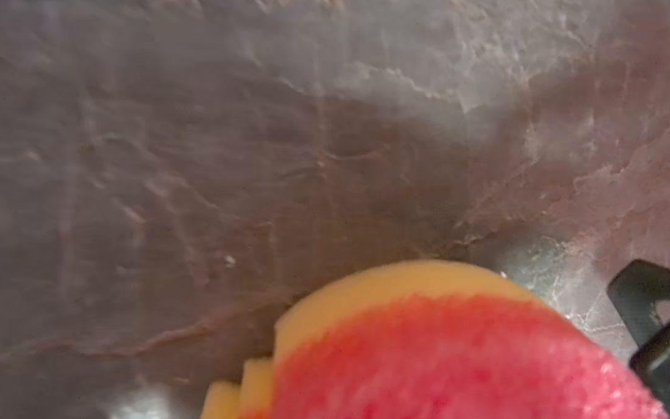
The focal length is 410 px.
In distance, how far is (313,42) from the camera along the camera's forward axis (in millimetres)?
94

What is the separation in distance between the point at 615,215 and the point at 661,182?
1.10 inches

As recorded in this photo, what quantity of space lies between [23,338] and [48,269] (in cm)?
1.4

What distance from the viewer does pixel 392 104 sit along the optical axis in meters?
0.105

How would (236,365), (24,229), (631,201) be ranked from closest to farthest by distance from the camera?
(24,229)
(236,365)
(631,201)

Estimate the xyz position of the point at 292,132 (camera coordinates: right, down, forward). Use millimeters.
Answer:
(-9, -16, 96)

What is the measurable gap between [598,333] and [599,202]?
0.058 m

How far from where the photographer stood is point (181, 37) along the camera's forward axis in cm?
8.3

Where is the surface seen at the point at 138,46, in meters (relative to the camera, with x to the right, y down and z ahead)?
(-0.036, -0.027, 0.080)

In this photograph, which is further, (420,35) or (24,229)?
(420,35)

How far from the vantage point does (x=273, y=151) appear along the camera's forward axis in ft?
0.311

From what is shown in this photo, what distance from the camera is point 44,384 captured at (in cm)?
8.4

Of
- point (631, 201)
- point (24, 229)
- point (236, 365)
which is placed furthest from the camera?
point (631, 201)

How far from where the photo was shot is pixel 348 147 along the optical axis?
103 millimetres

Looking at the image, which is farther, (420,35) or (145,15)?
(420,35)

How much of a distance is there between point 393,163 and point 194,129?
0.049 metres

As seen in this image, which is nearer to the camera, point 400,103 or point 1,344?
point 1,344

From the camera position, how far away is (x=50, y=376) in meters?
0.084

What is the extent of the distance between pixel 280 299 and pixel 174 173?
0.037 m

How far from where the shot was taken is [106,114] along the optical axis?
0.262 feet

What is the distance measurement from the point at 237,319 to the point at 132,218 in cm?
3.2

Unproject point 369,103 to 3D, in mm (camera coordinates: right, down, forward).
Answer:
(8, -23, 103)

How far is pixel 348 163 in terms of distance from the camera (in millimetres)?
103
